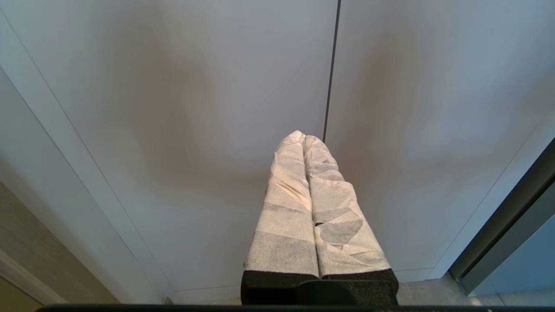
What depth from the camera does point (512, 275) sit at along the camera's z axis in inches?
34.56

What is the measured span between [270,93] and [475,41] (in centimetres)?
32.1

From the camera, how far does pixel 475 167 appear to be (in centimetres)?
61.3

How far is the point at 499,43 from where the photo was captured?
1.403ft

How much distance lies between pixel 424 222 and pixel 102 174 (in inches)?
29.98

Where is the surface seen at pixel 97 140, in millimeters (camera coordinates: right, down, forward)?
(-310, -34, 480)

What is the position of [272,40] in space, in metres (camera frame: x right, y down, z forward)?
(-0.008, -0.169, 0.395)

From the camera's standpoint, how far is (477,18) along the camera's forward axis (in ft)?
1.313

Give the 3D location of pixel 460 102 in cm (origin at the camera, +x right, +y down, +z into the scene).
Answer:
(32.1, -10.2, 49.2)

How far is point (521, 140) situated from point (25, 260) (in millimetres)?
905

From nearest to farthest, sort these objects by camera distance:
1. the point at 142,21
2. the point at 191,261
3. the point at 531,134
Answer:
the point at 142,21
the point at 531,134
the point at 191,261

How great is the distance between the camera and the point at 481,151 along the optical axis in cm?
58.1

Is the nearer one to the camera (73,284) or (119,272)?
(73,284)

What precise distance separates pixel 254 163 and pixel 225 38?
0.770ft

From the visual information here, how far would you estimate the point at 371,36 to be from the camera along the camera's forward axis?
15.87 inches

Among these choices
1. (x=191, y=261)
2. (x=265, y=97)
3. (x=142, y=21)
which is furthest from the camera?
(x=191, y=261)

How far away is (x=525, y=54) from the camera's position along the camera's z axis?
1.456 ft

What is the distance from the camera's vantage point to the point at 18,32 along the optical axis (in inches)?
14.37

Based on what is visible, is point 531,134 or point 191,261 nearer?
point 531,134

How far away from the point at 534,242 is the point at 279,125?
77.3 cm

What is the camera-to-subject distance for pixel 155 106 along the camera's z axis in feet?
1.467

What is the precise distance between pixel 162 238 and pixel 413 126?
23.98 inches

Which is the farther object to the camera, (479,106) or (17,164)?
(479,106)
